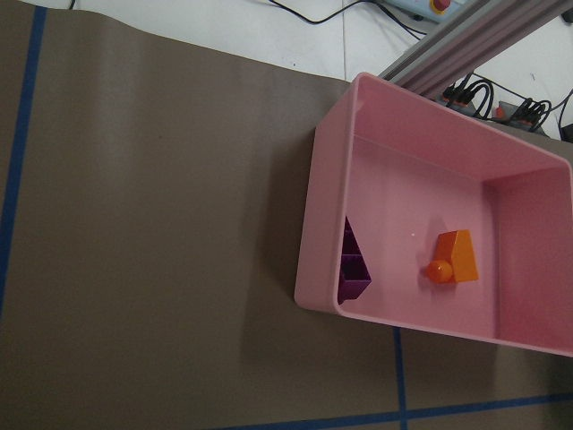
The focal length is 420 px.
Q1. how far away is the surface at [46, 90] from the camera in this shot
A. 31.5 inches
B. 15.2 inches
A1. B

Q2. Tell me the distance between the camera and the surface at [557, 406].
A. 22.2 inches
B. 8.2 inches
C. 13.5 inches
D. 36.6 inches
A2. A

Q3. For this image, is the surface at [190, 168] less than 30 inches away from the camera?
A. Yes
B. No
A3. A

